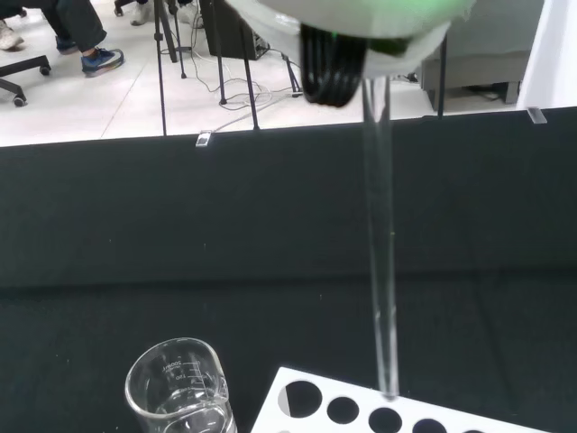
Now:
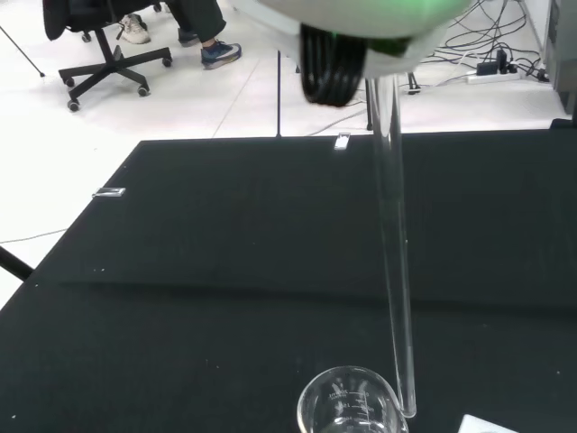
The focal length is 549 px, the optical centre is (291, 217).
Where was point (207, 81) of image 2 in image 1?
[89, 89]
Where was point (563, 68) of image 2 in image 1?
[427, 67]
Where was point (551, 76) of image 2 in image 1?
[418, 76]
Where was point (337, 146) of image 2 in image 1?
[198, 143]
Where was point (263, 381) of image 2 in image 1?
[114, 369]
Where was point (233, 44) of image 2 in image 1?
[115, 50]
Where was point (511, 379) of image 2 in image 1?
[341, 339]
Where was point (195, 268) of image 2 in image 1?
[48, 269]
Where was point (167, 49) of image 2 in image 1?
[44, 57]
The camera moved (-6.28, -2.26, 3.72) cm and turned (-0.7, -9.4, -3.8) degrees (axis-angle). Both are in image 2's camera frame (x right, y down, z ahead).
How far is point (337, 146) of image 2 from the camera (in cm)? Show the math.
Match in image 1: (198, 143)
Lens distortion: small
Without the rotation = (198, 143) rotated by (0.7, 9.4, 3.8) degrees = (294, 134)
Parallax in x = 294 - 337 = -43 px
Pixels from centre = 294 - 291 = 3 px
Depth = (focal length * move right - pixels from centre * move ahead) / parallax = (549 * (-6.28) - 3 * 3.72) / (-43) = (-3447.72 - 11.16) / (-43) = -3458.88 / (-43) = 80.4 cm
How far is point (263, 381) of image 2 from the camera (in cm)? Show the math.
Match in image 1: (114, 369)
Lens distortion: small
Without the rotation = (114, 369) rotated by (0.7, 9.4, 3.8) degrees = (201, 347)
Parallax in x = 201 - 263 = -62 px
Pixels from centre = 201 - 291 = -90 px
Depth = (focal length * move right - pixels from centre * move ahead) / parallax = (549 * (-6.28) - (-90) * 3.72) / (-62) = (-3447.72 - (-334.8)) / (-62) = -3112.92 / (-62) = 50.2 cm
